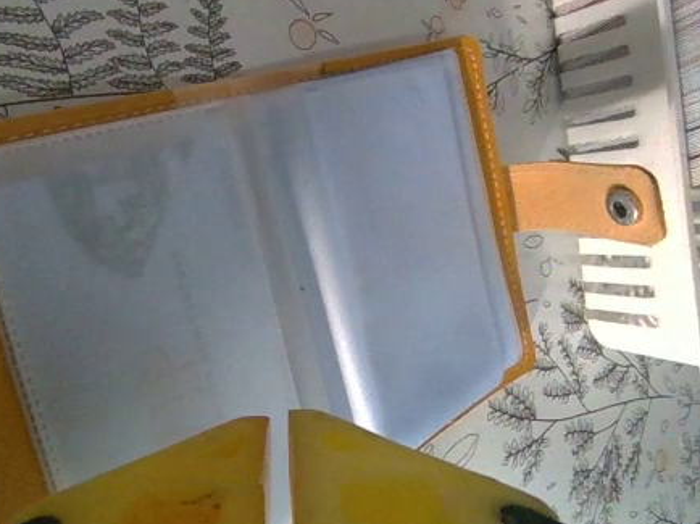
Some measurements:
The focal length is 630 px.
Horizontal move in the image needed to bring the open orange leather card holder at (233,263) to the white basket at (602,68): right.
toward the white basket at (602,68), the camera-relative depth direction for the open orange leather card holder at (233,263): farther
Vertical direction in the photo, the white basket at (602,68) to the open orange leather card holder at (233,263): down.
